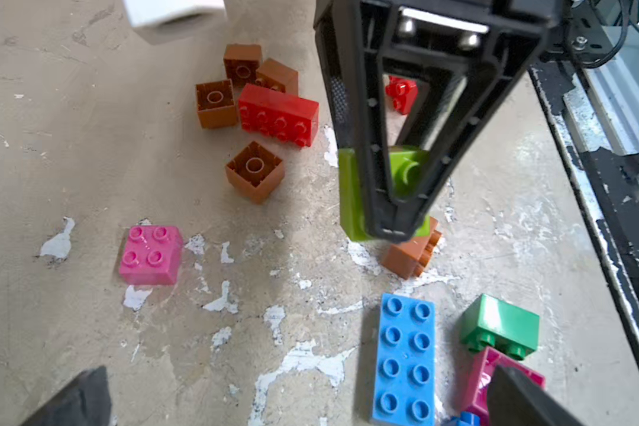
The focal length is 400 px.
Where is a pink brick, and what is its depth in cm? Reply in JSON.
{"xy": [151, 255], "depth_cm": 25.2}
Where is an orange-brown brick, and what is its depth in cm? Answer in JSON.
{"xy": [407, 258], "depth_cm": 24.5}
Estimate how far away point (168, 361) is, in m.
0.238
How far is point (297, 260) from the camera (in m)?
0.275
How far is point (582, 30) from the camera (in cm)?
40.0
